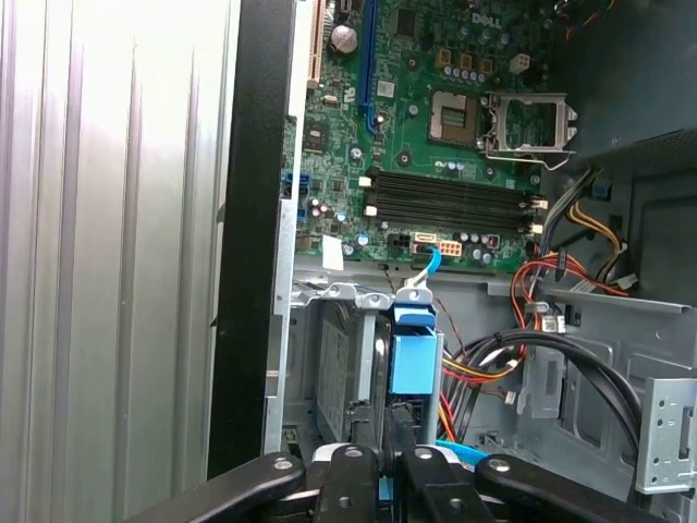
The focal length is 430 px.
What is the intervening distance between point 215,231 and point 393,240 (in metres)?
0.137

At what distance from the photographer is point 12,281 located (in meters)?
0.295

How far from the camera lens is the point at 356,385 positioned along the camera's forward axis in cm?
19.6

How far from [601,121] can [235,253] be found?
1.003 feet

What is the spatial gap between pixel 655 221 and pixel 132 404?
0.466m

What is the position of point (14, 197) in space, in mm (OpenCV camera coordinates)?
(-230, -48, 294)

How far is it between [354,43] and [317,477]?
312mm

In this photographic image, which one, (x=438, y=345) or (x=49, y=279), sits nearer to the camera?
(x=438, y=345)

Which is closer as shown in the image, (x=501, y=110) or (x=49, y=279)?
(x=49, y=279)

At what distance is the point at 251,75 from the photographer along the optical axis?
0.157 m

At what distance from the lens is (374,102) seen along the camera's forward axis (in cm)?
33.5

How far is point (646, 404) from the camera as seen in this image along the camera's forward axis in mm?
227

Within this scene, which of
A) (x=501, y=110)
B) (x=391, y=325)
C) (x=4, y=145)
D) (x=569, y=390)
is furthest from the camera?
(x=569, y=390)

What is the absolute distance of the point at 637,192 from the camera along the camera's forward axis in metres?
0.404

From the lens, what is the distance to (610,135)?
0.316 metres

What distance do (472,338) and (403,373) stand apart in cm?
20.3

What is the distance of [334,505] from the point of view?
8.3 centimetres

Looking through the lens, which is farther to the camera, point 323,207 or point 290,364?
point 290,364

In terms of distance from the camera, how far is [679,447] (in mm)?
230

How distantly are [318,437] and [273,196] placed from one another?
0.741 feet

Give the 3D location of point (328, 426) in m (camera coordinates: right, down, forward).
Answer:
(-0.014, 0.108, 0.292)

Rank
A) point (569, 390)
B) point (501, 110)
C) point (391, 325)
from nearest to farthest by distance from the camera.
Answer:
point (391, 325), point (501, 110), point (569, 390)

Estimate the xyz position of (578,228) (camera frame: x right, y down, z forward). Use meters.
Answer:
(0.214, -0.036, 0.398)
